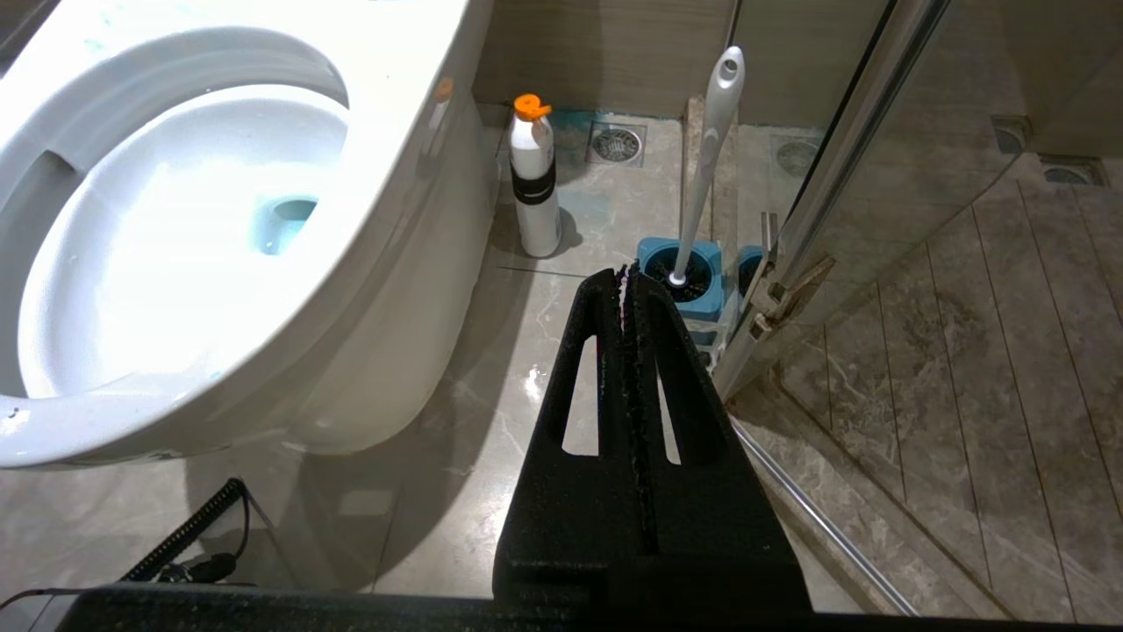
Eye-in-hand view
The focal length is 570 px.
The white bottle seen at (532,132) has a width of 2.3 inches.
Going straight from the brush handle seen at (726,80) to the white bottle seen at (532,132) covers 11.8 inches.
Of the brush handle seen at (726,80) and the white bottle seen at (532,132), the more distant from the viewpoint is the white bottle.
